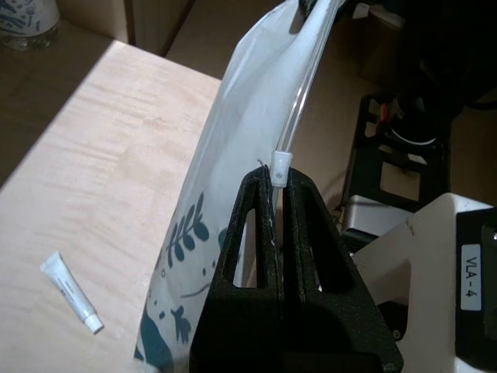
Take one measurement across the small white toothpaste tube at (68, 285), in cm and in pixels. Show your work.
Physical size: about 7.3 cm
Opposite edges: (48, 258), (102, 328)
Apparent size = sqrt((102 - 48)^2 + (328 - 258)^2) = 88 px
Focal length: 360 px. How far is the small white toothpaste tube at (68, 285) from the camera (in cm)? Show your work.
Distance from the camera = focal length * physical size / apparent size = 360 * 7.3 / 88 = 29.9 cm
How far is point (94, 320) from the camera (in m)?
0.28
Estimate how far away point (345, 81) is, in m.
1.46
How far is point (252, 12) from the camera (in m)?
1.51
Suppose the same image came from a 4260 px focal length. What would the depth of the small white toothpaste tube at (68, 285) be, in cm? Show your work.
Distance from the camera = focal length * physical size / apparent size = 4260 * 7.3 / 88 = 353.4 cm
